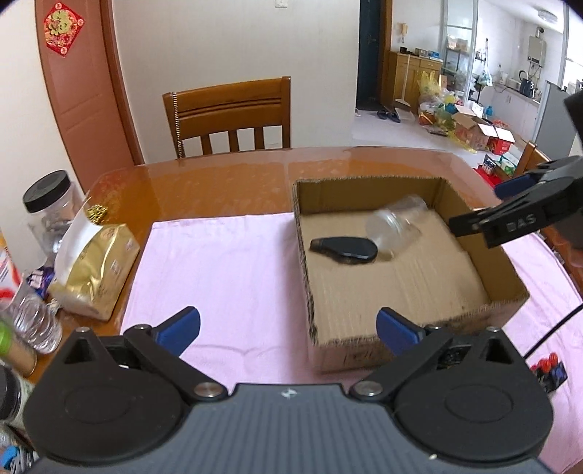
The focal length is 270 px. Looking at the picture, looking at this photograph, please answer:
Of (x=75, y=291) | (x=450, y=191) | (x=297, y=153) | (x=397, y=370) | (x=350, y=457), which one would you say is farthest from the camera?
(x=297, y=153)

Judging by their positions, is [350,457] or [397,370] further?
[397,370]

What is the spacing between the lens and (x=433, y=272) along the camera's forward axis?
1.054 ft

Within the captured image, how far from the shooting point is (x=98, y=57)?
3.879 feet

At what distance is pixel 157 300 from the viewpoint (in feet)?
1.040

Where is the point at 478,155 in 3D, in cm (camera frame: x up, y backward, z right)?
(102.7, -241.1, 216.9)

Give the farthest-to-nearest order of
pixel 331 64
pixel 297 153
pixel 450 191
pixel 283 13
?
pixel 331 64 > pixel 283 13 > pixel 297 153 > pixel 450 191

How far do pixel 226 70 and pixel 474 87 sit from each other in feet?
12.716

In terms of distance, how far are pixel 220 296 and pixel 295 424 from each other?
289mm

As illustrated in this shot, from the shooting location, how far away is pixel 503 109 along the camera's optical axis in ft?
9.681

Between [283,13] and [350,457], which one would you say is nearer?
[350,457]

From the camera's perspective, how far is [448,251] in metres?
0.348

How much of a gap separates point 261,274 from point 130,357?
0.268 metres

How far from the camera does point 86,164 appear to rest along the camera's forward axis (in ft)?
4.131

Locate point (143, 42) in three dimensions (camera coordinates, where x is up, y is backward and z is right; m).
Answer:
(1.469, -1.346, -1.048)

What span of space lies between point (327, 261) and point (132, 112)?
2.183m

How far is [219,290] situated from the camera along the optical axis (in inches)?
12.97

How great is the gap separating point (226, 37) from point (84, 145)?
46.87 inches

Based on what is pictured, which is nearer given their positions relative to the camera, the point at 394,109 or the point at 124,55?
the point at 124,55

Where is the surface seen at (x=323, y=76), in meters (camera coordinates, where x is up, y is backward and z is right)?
(1.256, -1.735, 0.265)

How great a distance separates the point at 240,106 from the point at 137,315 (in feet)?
2.208

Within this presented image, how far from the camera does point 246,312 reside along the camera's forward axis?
307 millimetres

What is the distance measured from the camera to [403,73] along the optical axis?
2.878m
